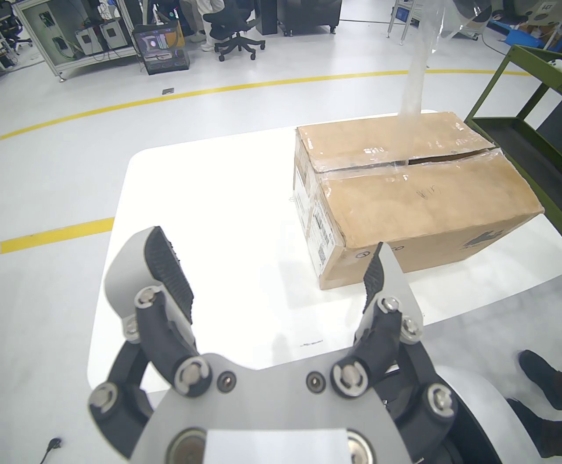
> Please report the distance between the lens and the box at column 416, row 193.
10.7 inches
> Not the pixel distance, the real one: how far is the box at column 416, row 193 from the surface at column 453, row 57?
160.4 inches
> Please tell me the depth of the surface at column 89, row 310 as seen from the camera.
39.4 inches
